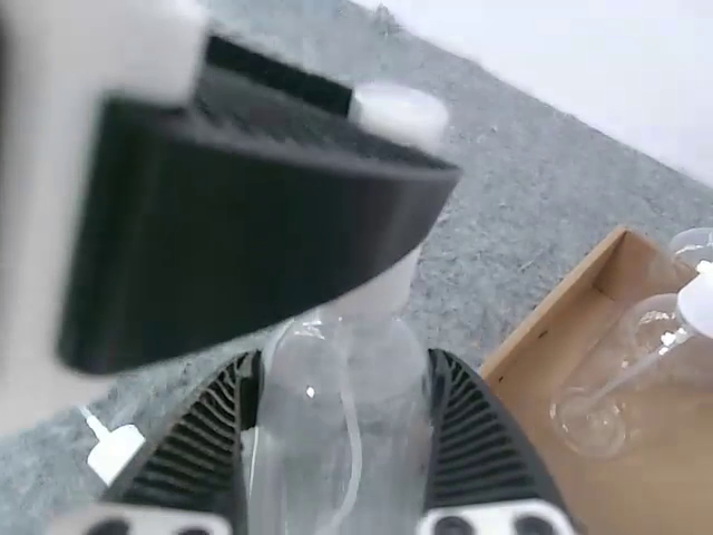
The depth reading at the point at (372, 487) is 13 cm.
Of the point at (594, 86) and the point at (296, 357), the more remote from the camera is the point at (594, 86).
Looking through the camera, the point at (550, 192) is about 38 cm away.
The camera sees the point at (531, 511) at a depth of 8 cm.
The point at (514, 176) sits 39 cm from the camera.
